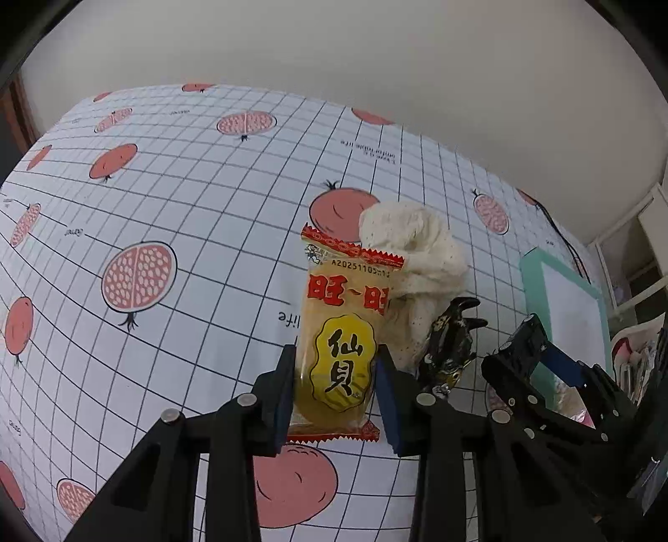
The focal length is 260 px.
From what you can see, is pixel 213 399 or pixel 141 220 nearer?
pixel 213 399

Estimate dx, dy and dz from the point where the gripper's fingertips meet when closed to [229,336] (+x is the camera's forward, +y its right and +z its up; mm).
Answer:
(23, -66, 2)

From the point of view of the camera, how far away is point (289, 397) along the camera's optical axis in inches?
3.64

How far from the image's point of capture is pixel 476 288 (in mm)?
214

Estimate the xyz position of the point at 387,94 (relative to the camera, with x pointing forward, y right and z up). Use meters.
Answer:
(0.313, 0.087, 0.301)

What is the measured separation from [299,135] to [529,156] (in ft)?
1.401

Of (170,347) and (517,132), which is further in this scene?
(517,132)

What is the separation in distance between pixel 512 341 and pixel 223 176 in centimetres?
27.4

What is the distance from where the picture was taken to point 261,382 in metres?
0.086

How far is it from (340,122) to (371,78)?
12.5 cm

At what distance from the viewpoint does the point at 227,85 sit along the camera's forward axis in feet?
0.945

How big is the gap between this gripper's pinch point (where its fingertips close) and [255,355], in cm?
5.3

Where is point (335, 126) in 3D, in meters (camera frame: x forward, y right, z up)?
(0.274, 0.005, 0.198)

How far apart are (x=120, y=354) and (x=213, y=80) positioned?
41.8 centimetres

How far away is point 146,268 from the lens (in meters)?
0.158

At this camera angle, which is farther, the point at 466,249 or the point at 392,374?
the point at 466,249

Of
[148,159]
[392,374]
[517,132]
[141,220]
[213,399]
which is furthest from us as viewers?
[517,132]

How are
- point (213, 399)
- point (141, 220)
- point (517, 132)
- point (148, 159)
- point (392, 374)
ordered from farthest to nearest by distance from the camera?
point (517, 132), point (148, 159), point (141, 220), point (213, 399), point (392, 374)

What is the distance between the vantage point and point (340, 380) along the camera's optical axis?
10.2 cm

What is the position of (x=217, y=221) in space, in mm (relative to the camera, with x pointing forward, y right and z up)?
(186, -91, 52)

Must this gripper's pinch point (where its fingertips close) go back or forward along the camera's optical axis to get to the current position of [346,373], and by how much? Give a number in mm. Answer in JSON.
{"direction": "back", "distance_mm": 28}

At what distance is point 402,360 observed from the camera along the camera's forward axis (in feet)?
0.497

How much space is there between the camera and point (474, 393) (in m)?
0.170

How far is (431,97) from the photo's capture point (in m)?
0.314

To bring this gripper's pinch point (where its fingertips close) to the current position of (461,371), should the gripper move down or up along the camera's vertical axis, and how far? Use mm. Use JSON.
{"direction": "down", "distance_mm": 19}

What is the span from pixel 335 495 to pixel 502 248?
0.966ft

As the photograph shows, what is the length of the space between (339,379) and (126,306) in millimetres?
160
